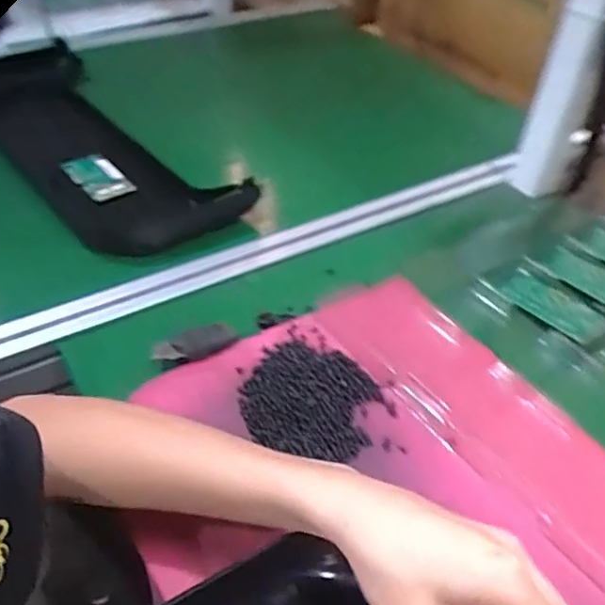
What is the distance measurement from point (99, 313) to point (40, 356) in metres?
0.065

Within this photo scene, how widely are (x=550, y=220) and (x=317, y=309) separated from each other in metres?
0.312

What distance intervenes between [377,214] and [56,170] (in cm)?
38.6

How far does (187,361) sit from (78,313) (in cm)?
13.4

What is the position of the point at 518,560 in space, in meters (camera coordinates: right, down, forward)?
(0.108, 0.129, 0.320)

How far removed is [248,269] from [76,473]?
0.320 m

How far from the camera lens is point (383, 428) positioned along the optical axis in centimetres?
49.5

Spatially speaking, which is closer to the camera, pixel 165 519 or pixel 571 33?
pixel 165 519

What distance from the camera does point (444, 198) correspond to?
2.506 feet

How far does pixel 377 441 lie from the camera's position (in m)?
0.489

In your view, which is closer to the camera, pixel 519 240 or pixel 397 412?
pixel 397 412

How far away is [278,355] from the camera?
20.82 inches

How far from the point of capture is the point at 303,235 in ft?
2.278

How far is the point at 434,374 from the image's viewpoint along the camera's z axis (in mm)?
549

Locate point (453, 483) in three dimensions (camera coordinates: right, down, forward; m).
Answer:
(0.108, 0.130, 0.461)

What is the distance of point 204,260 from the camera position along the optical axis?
656mm

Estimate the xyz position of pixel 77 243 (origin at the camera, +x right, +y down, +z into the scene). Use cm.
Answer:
(-23.7, -6.2, 66.9)

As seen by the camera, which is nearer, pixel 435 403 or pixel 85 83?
pixel 435 403

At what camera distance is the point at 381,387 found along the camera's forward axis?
1.732ft

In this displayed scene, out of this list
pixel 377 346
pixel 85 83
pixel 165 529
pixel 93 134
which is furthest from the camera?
pixel 85 83

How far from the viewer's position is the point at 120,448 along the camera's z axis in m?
0.368

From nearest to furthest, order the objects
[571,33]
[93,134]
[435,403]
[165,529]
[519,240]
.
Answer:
[165,529] < [435,403] < [571,33] < [519,240] < [93,134]
